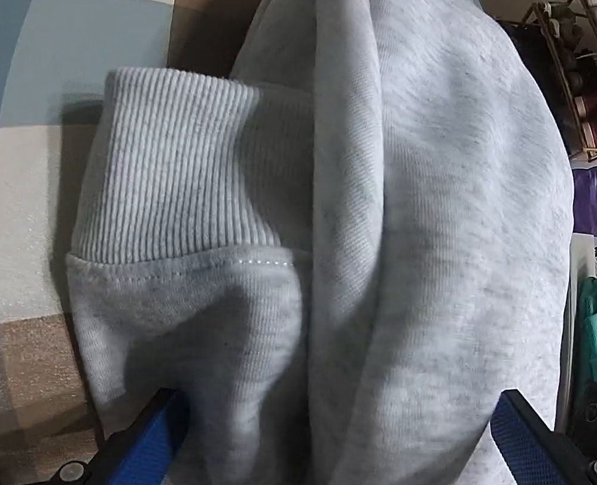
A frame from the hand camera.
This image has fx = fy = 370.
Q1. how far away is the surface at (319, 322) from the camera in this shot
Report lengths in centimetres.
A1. 8.8 centimetres.

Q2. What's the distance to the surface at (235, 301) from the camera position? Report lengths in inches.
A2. 3.3 inches.

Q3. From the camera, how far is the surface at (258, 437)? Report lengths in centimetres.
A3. 8.9 centimetres.

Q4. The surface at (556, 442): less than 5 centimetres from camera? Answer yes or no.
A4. No.

